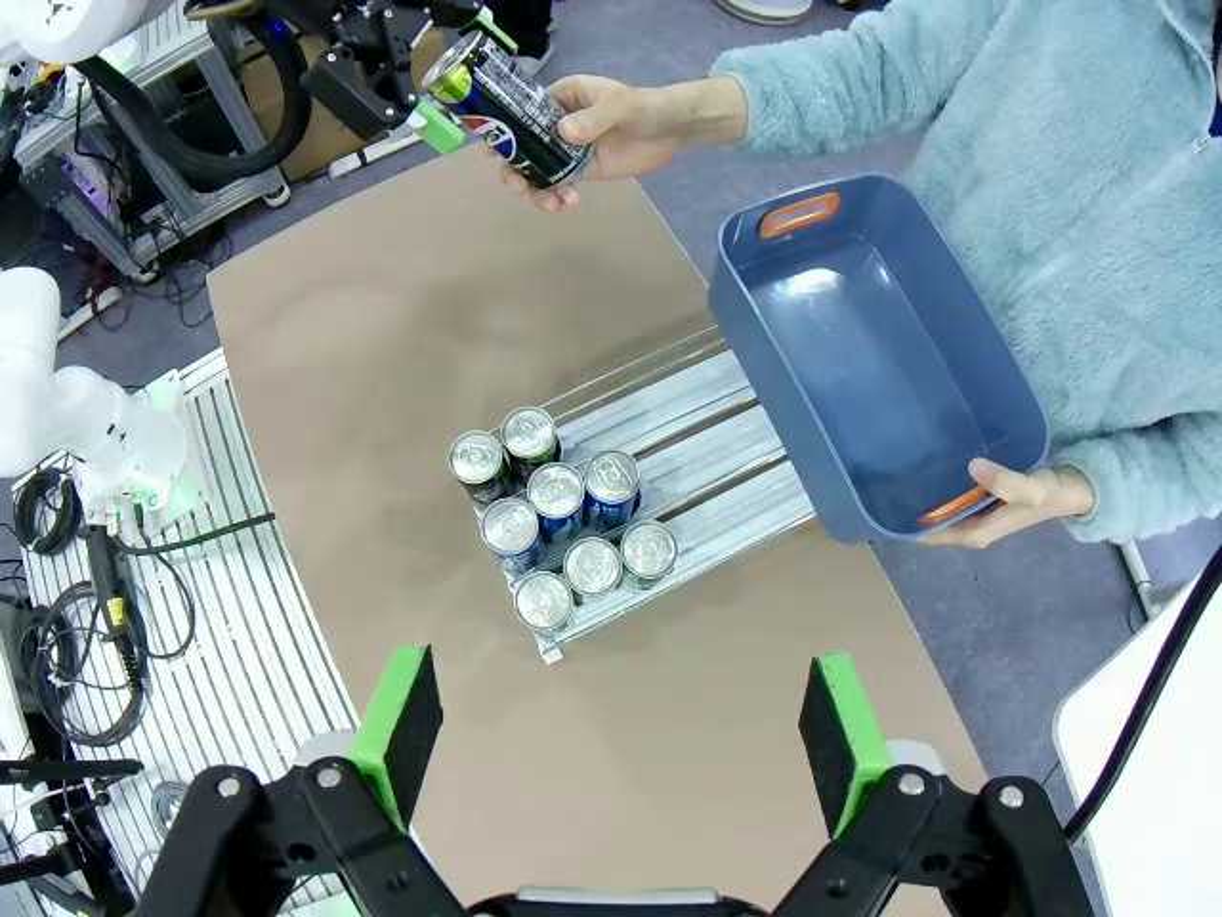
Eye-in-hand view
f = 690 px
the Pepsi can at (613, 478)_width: 4.6 cm
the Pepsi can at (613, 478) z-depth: 61.8 cm
